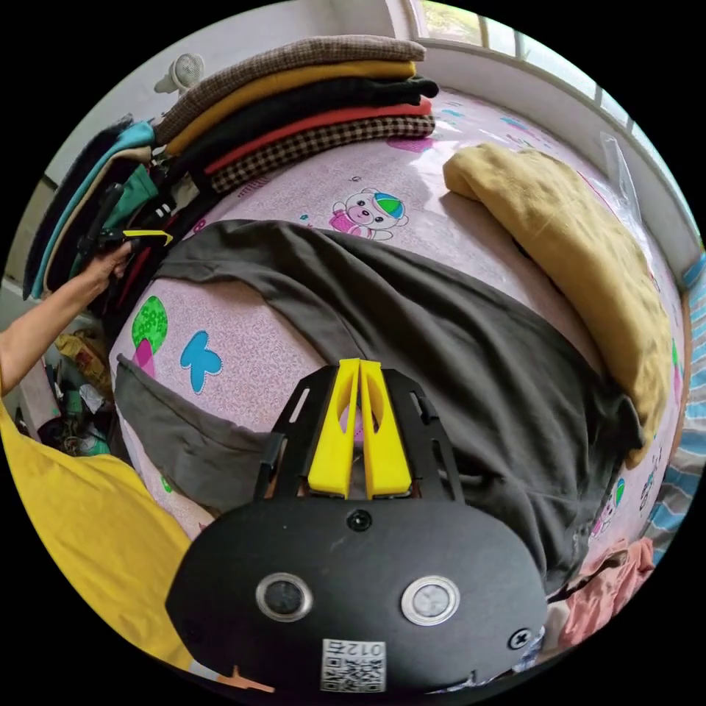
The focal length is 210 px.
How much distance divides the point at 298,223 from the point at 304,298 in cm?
17.6

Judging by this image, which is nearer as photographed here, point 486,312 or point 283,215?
point 486,312

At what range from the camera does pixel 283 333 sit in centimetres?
29.3

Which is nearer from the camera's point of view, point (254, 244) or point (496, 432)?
point (496, 432)

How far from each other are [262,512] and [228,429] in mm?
284

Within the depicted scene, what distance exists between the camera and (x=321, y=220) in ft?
1.075

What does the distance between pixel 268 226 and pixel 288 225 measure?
1.68 inches

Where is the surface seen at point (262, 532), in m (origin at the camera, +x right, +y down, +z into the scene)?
(-0.024, 0.045, 0.039)

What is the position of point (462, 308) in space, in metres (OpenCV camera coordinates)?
(0.148, -0.070, 0.256)

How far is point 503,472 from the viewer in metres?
0.178

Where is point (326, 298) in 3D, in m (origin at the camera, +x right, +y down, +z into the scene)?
(-0.038, -0.087, 0.285)

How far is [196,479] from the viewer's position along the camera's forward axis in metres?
0.239

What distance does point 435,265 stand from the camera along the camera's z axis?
0.910 feet

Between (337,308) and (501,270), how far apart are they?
0.907 feet

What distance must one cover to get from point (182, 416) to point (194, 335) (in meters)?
0.150

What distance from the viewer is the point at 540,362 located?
23.6 cm

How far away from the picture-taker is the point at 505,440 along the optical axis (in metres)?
0.221

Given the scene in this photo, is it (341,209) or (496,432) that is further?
(341,209)

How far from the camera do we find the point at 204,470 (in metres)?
0.254

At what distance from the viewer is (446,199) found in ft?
1.020

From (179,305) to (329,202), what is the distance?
0.381m
